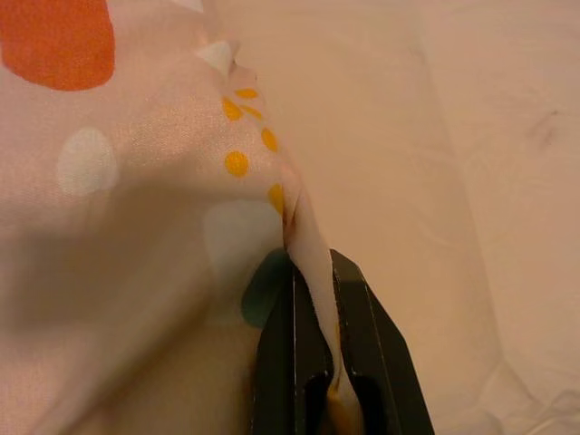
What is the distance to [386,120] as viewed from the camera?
0.722 feet

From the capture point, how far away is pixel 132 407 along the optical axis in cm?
8.0

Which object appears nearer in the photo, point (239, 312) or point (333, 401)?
point (333, 401)

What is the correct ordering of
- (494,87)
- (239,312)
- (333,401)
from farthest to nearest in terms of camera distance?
1. (494,87)
2. (239,312)
3. (333,401)

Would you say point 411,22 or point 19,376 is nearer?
point 19,376

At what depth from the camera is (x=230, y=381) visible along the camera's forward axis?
3.19 inches

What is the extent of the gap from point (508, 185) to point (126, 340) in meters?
0.21

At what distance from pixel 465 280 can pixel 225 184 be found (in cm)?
15.0

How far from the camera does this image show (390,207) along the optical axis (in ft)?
0.64

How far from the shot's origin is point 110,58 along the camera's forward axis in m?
0.08

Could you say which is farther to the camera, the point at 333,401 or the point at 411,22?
the point at 411,22

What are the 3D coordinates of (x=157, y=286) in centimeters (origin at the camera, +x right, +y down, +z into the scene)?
(-3.1, 1.7, 8.3)

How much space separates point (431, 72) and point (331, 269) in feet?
0.67

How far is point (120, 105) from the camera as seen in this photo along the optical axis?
7.8 cm

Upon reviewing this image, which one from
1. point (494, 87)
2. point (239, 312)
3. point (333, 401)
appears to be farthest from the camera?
point (494, 87)

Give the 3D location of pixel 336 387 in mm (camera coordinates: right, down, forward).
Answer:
(8, 32, 67)

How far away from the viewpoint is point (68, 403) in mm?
79

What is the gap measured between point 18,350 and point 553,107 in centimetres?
29.1

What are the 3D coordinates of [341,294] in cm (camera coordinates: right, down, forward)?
(1.0, 1.7, 7.6)

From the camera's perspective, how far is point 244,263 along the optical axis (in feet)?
0.28

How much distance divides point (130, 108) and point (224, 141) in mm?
21

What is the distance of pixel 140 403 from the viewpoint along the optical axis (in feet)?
0.26

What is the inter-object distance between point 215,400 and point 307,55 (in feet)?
0.69
